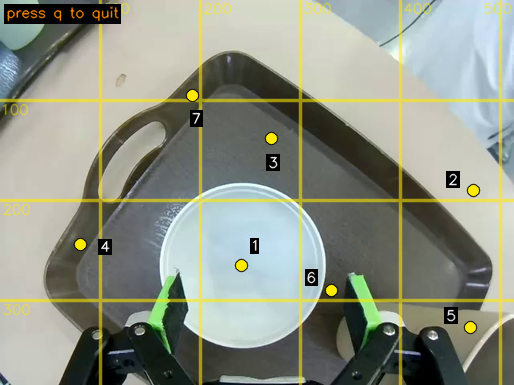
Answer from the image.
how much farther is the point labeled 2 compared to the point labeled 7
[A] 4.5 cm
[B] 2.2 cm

A

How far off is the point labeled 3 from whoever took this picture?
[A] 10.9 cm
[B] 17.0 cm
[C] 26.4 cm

C

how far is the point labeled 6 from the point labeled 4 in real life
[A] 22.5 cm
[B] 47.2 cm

A

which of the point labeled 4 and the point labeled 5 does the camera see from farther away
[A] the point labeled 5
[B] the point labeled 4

B

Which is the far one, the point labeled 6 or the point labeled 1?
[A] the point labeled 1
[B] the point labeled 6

B

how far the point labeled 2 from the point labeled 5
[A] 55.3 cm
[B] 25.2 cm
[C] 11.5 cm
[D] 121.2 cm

B

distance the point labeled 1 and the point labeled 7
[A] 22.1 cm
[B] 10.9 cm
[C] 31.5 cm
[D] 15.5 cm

D

